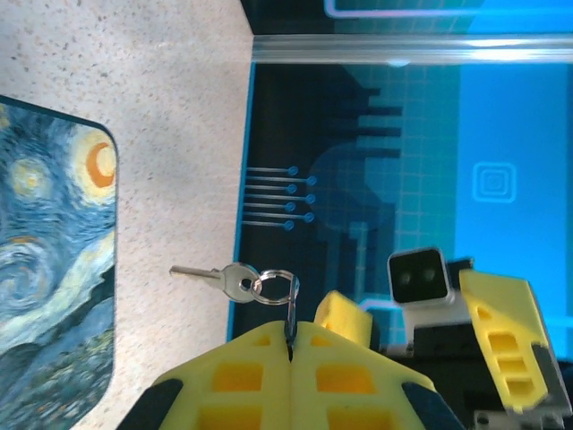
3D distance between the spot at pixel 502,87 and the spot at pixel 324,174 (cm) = 38.8
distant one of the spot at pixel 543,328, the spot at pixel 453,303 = spot at pixel 453,303
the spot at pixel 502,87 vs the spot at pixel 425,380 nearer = spot at pixel 425,380
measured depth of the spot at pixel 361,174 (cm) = 70.1
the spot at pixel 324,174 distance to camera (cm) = 71.0
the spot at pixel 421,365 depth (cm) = 21.8
